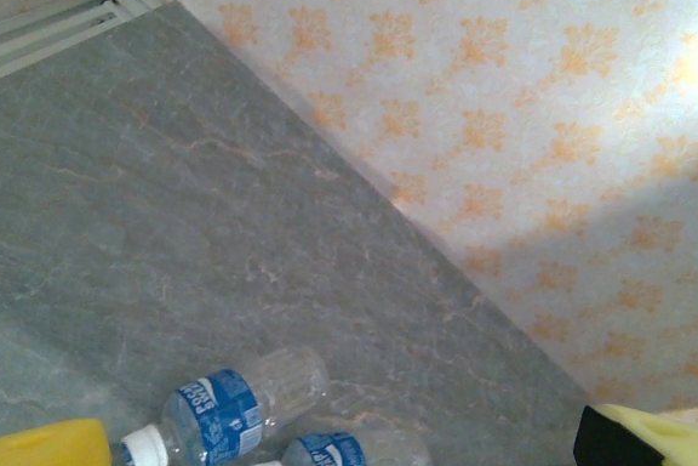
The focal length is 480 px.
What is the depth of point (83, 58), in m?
0.465
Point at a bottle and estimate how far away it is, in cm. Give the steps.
Position in the image: (217, 416)
Edge pixels: (126, 464), (324, 364)
Span in the image = sqrt((324 - 126)^2 + (464 - 364)^2) = 222 px
Real span ≈ 16.1 cm
Distance from the camera = focal length * real span / span in the image = 480 * 16.1 / 222 = 34.8 cm
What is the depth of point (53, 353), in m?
0.348
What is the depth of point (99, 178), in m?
0.424
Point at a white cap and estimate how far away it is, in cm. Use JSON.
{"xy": [144, 453], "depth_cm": 31.3}
